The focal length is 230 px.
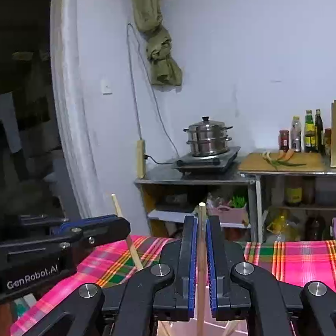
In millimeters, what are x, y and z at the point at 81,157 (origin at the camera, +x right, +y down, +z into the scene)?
(-471, -53, 1202)

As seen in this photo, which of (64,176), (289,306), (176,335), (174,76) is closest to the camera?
(289,306)

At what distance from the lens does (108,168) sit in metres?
1.287

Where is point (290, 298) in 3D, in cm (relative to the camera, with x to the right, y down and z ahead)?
(3.9, 4.4, 6.1)

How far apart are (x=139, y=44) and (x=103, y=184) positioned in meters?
0.970

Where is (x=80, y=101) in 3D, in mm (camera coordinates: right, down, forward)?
(-474, -345, 1146)

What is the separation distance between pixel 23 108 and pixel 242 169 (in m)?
2.666

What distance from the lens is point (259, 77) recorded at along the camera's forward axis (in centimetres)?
134.6

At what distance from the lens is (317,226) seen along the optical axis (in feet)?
4.150

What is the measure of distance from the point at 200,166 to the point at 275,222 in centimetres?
61.9

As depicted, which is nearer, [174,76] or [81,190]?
[81,190]

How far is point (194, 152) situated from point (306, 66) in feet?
2.952

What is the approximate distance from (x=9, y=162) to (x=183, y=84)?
2396 millimetres

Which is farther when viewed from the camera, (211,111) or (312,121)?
(211,111)

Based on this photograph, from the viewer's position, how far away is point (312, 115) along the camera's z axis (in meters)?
1.213

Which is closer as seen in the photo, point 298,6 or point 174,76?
point 298,6

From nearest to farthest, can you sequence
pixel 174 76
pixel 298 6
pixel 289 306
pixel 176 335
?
pixel 289 306 → pixel 176 335 → pixel 298 6 → pixel 174 76

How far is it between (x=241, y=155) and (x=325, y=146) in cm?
57.1

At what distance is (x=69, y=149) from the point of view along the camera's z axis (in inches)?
48.81

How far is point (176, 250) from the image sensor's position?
92mm

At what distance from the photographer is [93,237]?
0.499 ft

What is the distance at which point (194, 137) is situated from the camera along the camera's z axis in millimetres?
1351

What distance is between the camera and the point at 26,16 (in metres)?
2.044
